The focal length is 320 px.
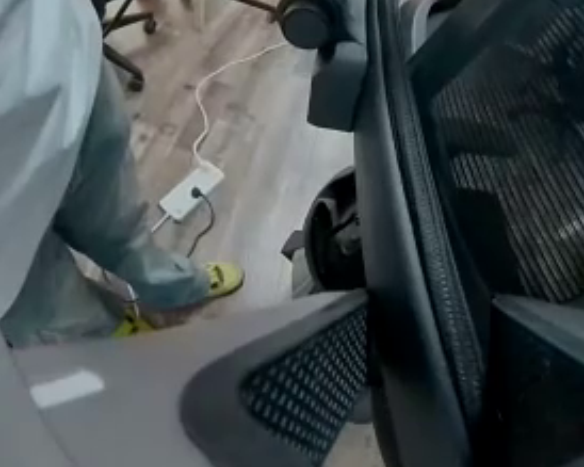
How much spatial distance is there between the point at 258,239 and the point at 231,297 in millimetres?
196

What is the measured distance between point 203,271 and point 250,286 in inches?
6.29

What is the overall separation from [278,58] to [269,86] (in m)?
0.19

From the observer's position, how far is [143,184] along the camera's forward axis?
1.18 m

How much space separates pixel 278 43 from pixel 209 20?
1.259 feet

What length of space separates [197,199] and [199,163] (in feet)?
0.48

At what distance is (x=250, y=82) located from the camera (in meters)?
1.35

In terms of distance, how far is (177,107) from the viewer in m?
1.29

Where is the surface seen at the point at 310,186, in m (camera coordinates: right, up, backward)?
(0.061, 0.166, -1.194)

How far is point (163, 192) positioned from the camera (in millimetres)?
1162

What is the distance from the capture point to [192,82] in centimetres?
133.2

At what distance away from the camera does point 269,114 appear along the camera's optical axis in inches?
50.99

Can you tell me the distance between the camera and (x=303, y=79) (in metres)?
1.37

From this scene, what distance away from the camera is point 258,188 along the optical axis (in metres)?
1.18

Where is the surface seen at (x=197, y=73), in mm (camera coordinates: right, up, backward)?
(-442, 642, -1348)

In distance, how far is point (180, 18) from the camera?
58.25 inches

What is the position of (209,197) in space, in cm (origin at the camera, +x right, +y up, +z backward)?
(-27.7, 11.4, -116.1)
